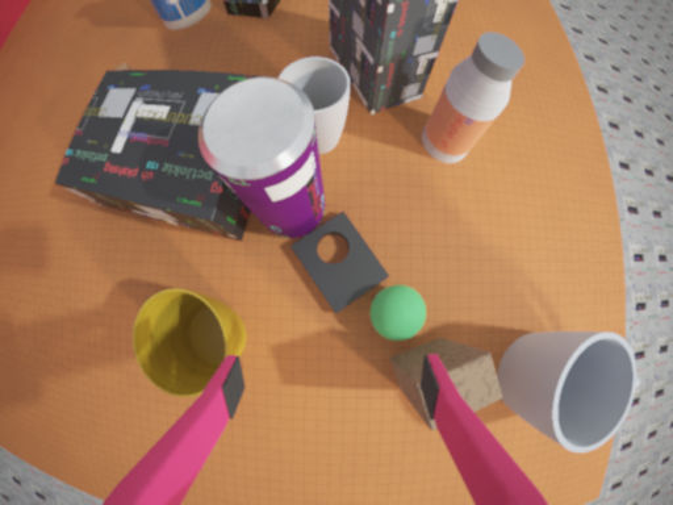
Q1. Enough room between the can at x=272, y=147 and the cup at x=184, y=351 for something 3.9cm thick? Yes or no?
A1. Yes.

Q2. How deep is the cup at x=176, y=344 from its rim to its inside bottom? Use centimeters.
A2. 6.8

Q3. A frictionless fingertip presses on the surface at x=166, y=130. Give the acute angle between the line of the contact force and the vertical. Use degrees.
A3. 0

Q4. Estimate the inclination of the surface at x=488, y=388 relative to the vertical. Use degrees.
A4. 90

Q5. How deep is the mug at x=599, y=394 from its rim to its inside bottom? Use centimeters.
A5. 8.1

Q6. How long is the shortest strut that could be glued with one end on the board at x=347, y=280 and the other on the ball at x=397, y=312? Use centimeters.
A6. 0.6

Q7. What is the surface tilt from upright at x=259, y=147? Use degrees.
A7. 90

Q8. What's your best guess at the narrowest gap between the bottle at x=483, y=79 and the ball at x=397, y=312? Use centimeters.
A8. 11.4

